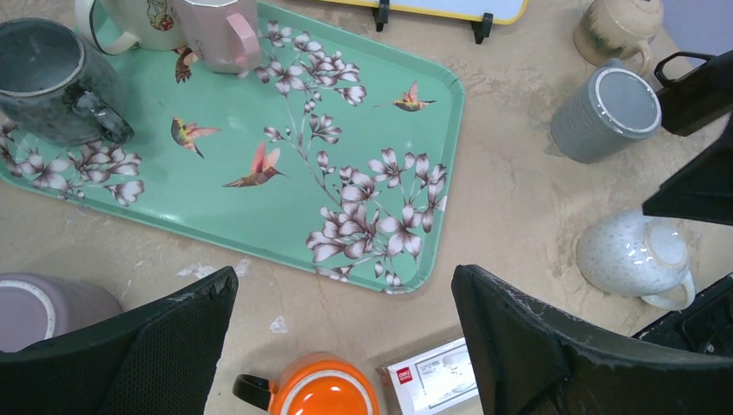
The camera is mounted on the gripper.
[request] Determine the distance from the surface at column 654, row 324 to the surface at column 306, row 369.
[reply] around 43.1 centimeters
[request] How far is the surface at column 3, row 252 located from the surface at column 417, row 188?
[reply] around 40.8 centimeters
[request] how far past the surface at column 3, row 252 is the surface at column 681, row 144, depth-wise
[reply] around 22.4 centimeters
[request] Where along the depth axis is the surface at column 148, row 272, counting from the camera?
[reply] around 35.4 centimeters
